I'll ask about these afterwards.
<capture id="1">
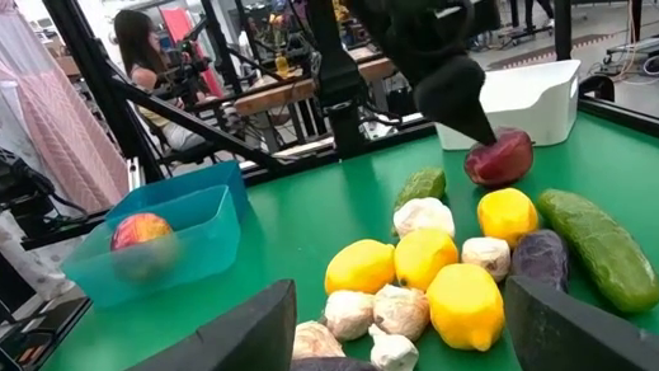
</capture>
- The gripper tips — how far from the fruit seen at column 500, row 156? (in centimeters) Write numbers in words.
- Forty-one centimetres.
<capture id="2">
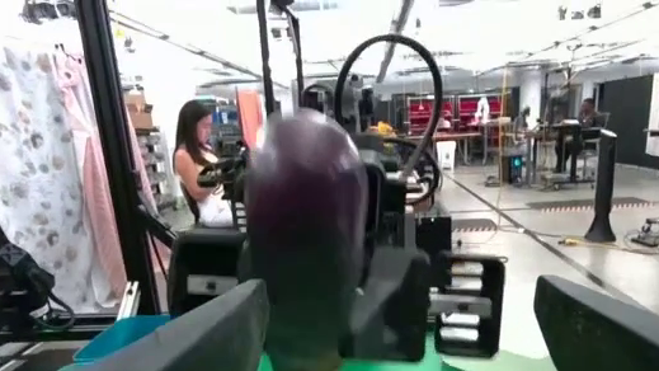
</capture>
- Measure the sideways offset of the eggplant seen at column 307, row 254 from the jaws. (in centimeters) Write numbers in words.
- Left three centimetres.
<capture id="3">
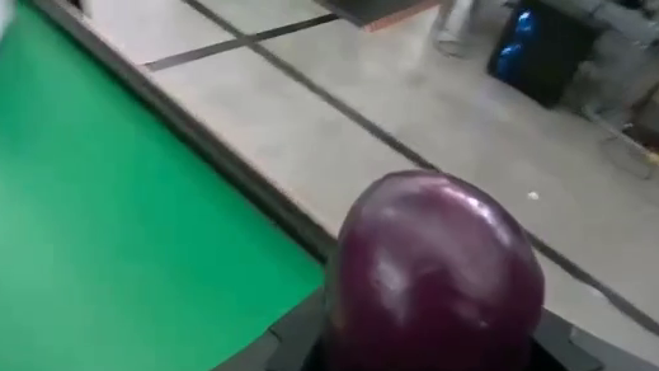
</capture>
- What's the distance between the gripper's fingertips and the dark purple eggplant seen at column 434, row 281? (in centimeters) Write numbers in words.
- Five centimetres.
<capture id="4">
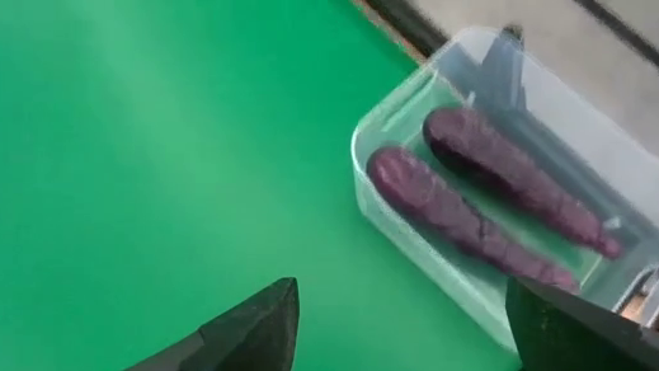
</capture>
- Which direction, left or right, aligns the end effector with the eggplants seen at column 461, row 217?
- Right.
